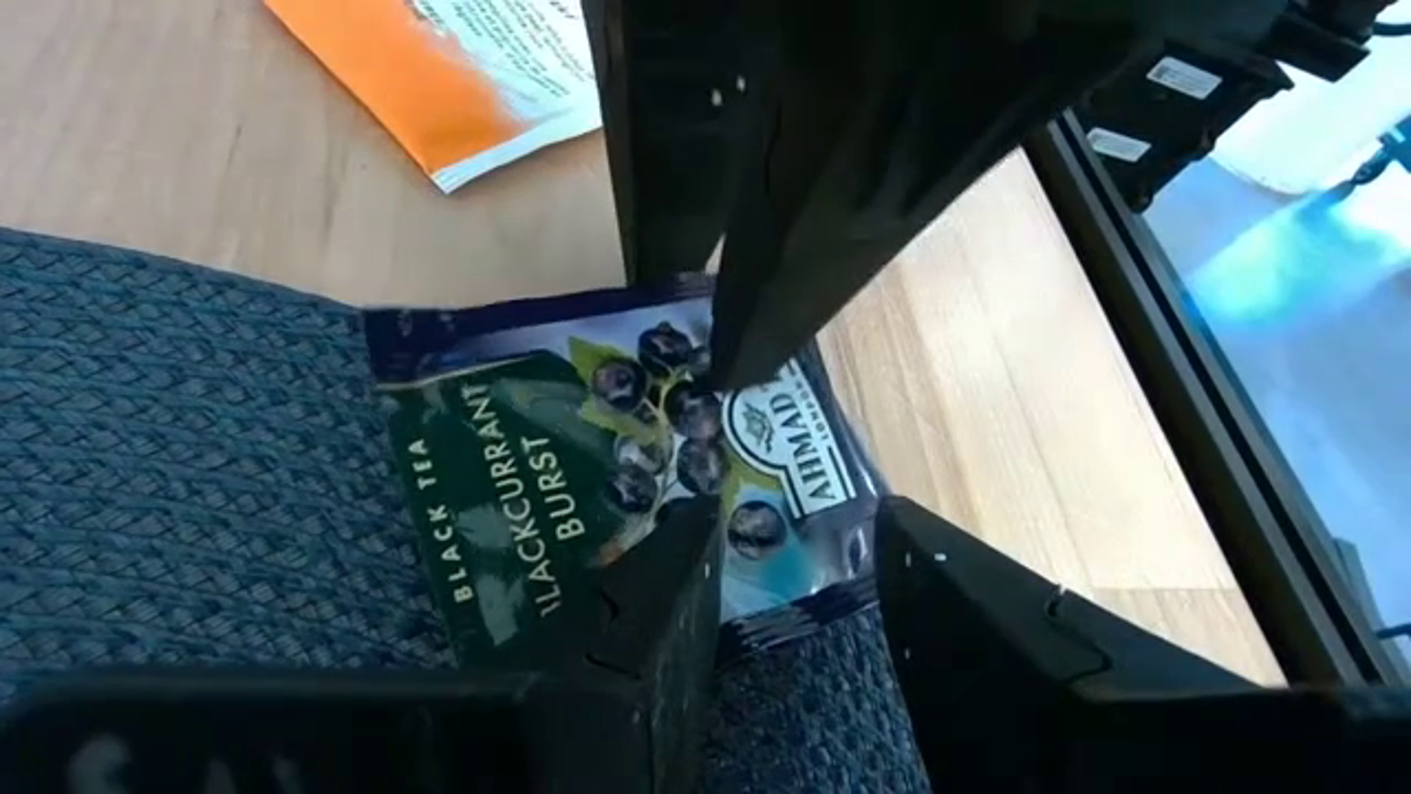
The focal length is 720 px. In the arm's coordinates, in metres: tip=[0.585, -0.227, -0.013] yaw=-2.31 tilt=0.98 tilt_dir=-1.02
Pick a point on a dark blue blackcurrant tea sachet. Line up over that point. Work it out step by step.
Dark blue blackcurrant tea sachet: at (596, 477)
Spot straight below the gripper: (758, 546)
Offset right in the image ≈ -0.026 m
Offset up in the image ≈ 0.010 m
Image right, in the arm's axes = (cos(yaw), sin(yaw)) = (cos(-2.31), sin(-2.31)) = (-0.674, -0.739)
Image up, in the arm's axes = (-sin(yaw), cos(yaw)) = (0.739, -0.674)
Move = offset right × image right + offset up × image up = -0.026 × (-0.674, -0.739) + 0.010 × (0.739, -0.674) = (0.025, 0.012) m
Target = tip + move = (0.585, -0.227) + (0.025, 0.012) = (0.610, -0.215) m
Distance to move = √(0.025² + 0.012²) = 0.028 m
Lined up before the move (within 0.02 m)? 0.028 ≥ 0.02, so no
